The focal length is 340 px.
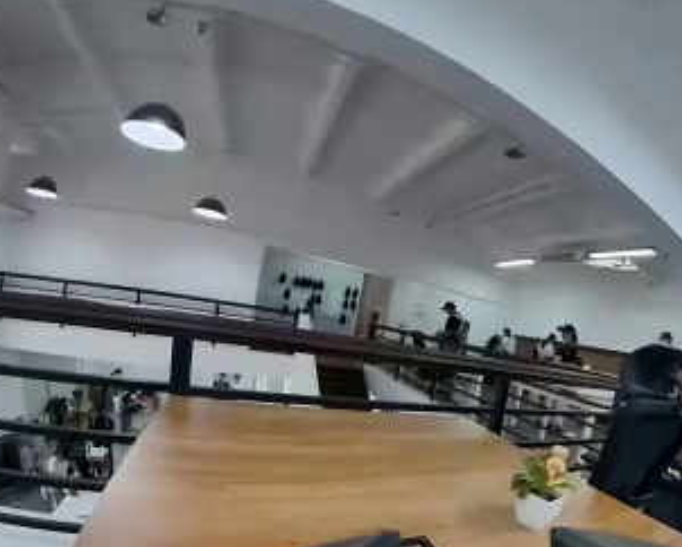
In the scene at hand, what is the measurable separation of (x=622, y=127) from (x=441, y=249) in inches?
164.16

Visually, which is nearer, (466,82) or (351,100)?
(466,82)

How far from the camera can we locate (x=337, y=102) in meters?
4.275

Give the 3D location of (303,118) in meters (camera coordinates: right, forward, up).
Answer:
(-0.559, 4.758, 2.036)

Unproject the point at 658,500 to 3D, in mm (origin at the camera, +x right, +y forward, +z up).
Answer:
(1303, 797, -932)

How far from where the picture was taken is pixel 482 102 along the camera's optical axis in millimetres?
1484

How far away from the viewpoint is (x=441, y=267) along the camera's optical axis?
18.749 ft

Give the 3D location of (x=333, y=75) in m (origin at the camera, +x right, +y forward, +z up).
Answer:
(-0.193, 3.813, 2.152)

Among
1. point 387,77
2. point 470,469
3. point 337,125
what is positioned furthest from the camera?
point 337,125

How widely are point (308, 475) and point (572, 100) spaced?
6.630 ft

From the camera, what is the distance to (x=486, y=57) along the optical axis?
4.505ft

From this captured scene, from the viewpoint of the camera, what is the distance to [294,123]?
16.042 feet

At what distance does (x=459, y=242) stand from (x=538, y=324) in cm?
203.0

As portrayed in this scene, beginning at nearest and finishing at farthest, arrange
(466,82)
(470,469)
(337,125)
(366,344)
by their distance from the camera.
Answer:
1. (470,469)
2. (366,344)
3. (466,82)
4. (337,125)

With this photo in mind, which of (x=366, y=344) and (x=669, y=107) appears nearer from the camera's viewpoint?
(x=366, y=344)

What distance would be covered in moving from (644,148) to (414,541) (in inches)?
100.76

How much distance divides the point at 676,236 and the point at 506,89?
175.6cm

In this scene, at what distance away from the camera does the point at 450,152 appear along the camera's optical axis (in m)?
4.377

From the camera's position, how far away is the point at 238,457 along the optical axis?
24.81 inches

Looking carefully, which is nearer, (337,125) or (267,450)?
(267,450)

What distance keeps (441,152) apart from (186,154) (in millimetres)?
3897

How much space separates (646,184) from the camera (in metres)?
1.628

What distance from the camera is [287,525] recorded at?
42.2cm
